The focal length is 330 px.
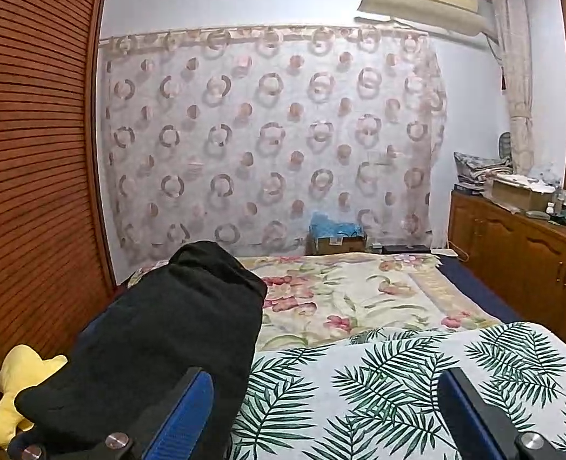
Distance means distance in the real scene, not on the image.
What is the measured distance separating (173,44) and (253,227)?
1277 millimetres

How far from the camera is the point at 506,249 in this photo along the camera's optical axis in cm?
151.3

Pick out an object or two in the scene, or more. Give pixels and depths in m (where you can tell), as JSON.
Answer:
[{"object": "wooden counter", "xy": [549, 258], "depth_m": 1.187}, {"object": "yellow plush toy", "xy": [8, 410]}, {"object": "brown louvred wardrobe door", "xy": [8, 139]}]

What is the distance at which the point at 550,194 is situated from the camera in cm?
138.8

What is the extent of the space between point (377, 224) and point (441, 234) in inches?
19.61

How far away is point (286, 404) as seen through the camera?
323mm

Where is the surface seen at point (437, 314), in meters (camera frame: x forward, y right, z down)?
(0.949, 0.484, 0.255)

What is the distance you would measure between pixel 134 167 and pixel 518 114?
240.2 cm

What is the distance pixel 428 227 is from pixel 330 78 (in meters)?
1.15

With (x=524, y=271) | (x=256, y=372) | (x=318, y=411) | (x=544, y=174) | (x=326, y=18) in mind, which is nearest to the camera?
(x=318, y=411)

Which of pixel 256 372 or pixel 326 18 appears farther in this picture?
pixel 326 18

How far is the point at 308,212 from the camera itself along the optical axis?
2051 mm

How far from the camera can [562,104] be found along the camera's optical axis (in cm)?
137.5

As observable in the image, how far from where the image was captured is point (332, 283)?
1.20m

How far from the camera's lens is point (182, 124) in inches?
74.20

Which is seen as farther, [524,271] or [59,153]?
[524,271]

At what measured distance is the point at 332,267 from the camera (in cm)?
135.3

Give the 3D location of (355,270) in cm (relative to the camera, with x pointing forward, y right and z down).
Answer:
(132.0, 29.0, 15.8)
